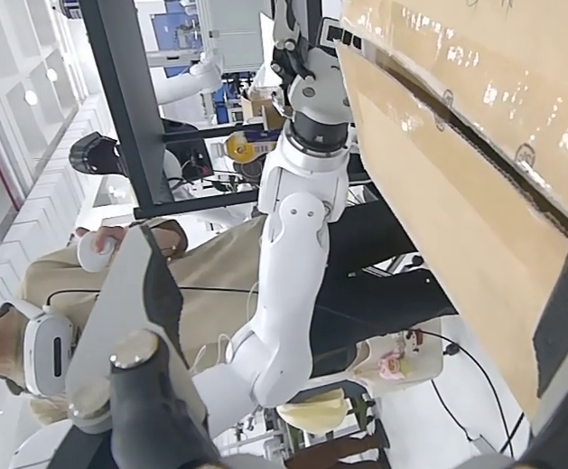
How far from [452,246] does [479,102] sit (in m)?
0.078

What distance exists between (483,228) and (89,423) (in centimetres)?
13.8

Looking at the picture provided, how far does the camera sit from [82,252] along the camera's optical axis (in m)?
1.001

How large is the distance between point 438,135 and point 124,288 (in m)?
0.141

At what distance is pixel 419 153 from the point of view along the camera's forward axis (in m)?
0.212

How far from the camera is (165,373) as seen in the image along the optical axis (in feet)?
0.276

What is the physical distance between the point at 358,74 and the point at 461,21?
0.137 metres

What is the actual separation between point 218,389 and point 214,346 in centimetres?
25.3

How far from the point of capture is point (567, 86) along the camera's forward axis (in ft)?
0.339

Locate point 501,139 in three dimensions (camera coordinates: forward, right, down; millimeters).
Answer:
(134, 72, -30)

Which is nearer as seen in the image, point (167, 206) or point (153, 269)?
point (153, 269)

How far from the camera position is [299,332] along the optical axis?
57.7 cm

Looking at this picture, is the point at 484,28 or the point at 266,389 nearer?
the point at 484,28

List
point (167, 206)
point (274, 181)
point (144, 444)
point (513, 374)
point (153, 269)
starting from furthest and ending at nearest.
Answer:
point (167, 206)
point (274, 181)
point (513, 374)
point (153, 269)
point (144, 444)

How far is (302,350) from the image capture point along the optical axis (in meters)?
0.589

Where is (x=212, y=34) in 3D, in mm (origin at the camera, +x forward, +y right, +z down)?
(3221, -547, -1423)

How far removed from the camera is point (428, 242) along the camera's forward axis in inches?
9.13

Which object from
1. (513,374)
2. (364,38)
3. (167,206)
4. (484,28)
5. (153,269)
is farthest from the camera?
(167,206)

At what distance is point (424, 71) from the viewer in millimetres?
185

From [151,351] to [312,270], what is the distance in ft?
1.532

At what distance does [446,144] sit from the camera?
0.179 meters

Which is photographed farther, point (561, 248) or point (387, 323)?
point (387, 323)

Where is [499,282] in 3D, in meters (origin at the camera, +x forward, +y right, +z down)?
(0.164, 0.084, 0.022)
